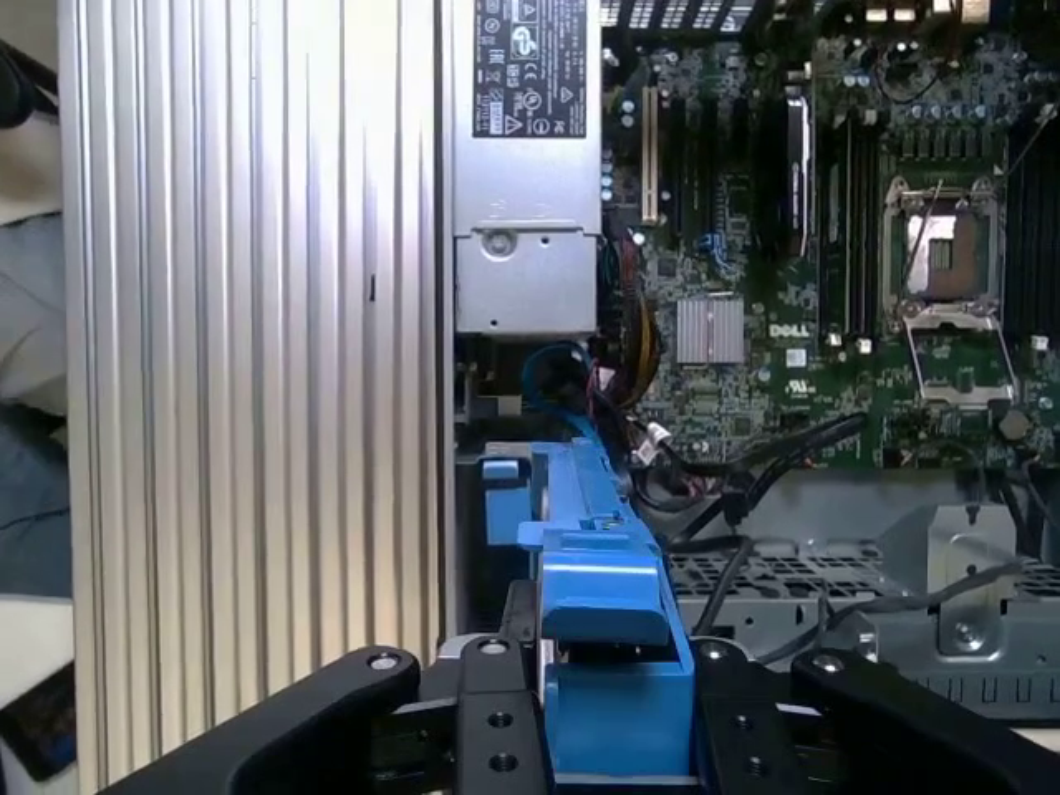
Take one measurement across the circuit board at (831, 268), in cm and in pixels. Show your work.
Actual span ≈ 27.4 cm
Opposite edges: (829, 40), (834, 464)
Span in pixels = √((834 − 829)² + (464 − 40)²) = 424 px
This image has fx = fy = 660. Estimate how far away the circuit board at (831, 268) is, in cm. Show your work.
Distance from the camera = focal length × actual span ÷ span in pixels = 660 × 27.4 ÷ 424 = 42.7 cm
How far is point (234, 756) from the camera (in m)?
0.084
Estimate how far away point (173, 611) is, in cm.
46.0
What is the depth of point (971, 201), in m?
0.423
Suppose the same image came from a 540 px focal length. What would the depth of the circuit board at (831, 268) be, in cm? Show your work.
Distance from the camera = focal length × actual span ÷ span in pixels = 540 × 27.4 ÷ 424 = 34.9 cm
